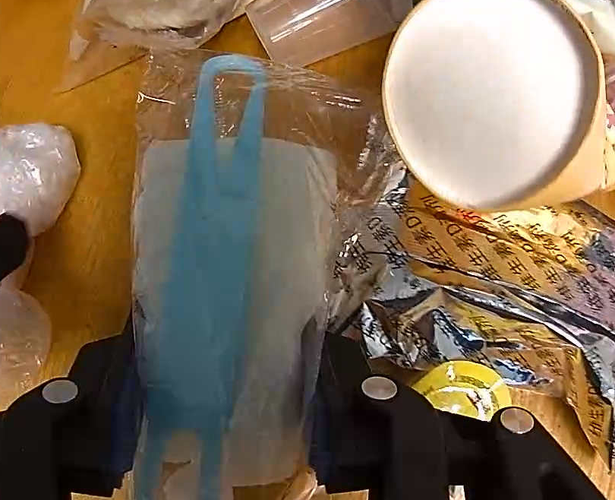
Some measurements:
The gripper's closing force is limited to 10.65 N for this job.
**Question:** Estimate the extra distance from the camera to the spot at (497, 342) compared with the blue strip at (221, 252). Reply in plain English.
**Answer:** 0.035 m, approximately.

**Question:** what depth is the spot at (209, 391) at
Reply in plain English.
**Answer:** Around 0.091 m.

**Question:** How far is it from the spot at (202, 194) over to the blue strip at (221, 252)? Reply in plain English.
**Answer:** My estimate is 0.013 m.

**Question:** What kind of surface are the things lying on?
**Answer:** A brown wooden surface

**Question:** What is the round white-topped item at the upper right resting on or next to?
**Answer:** It is next to a crumpled, shiny gold and silver wrapper.

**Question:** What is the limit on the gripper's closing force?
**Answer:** The closing force is limited to 10.65 N.

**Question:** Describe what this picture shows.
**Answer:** Black gripper fingers are at a clear plastic packet with a blue item and white material inside, among wrappers and other packaging on a wooden surface.

